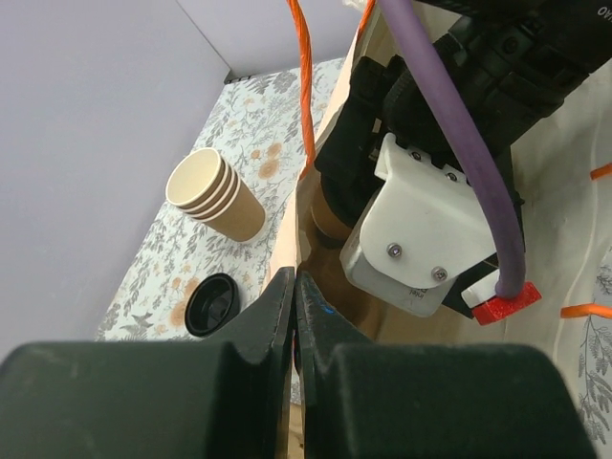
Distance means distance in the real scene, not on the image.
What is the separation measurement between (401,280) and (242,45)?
781mm

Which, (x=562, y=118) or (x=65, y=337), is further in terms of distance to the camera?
(x=65, y=337)

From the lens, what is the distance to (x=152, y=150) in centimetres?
72.0

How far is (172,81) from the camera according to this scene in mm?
746

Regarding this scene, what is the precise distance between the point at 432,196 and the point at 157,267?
57.6cm

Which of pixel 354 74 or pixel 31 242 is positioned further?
pixel 31 242

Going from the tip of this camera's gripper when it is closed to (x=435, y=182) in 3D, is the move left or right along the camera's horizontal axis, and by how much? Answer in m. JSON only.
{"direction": "right", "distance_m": 0.057}

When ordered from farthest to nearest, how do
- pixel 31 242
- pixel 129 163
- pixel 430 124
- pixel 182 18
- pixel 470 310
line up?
pixel 182 18 → pixel 129 163 → pixel 31 242 → pixel 430 124 → pixel 470 310

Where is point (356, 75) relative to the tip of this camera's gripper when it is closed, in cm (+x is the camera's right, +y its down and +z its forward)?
(3.5, -11.1, 7.1)

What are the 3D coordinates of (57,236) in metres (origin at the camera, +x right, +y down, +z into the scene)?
(-0.385, 0.006, 0.595)

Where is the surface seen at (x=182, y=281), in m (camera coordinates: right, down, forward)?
(-0.180, 0.076, 0.581)

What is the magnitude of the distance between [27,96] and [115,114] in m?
0.133

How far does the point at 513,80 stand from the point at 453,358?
15.6 cm

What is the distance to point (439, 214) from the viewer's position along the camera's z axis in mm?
136

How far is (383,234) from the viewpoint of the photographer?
5.53 inches

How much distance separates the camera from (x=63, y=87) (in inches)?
23.18

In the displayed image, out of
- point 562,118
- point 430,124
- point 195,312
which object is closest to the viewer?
point 430,124

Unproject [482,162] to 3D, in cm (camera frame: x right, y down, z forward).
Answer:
(4.9, -1.9, 9.9)

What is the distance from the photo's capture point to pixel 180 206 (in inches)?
17.97

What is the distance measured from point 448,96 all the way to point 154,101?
730 mm

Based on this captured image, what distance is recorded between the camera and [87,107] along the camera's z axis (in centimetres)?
61.9

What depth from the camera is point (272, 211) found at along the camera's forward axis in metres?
0.561

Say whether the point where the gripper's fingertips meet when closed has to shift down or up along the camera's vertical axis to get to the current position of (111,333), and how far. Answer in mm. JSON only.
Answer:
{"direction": "down", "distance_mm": 145}

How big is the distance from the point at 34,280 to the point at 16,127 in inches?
9.04

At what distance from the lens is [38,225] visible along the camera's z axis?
1.879ft

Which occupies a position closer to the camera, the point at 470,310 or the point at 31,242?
the point at 470,310

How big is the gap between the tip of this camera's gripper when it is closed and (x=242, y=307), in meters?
0.365
